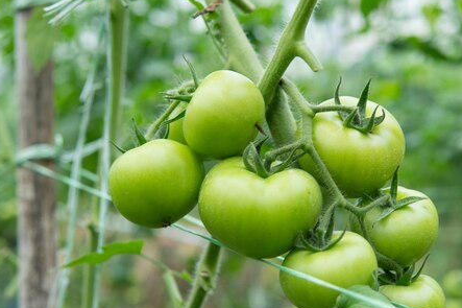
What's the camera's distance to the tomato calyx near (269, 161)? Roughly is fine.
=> 580 millimeters
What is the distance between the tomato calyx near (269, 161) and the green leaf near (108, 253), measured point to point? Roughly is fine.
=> 177 millimeters
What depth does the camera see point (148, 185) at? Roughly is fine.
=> 594 millimeters
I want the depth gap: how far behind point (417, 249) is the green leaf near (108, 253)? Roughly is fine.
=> 117 millimeters
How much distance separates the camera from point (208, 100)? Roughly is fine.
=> 585 millimeters
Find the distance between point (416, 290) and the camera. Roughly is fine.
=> 587 millimeters
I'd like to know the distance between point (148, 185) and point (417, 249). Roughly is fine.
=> 153 millimeters
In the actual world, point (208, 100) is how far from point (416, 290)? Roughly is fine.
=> 155 millimeters
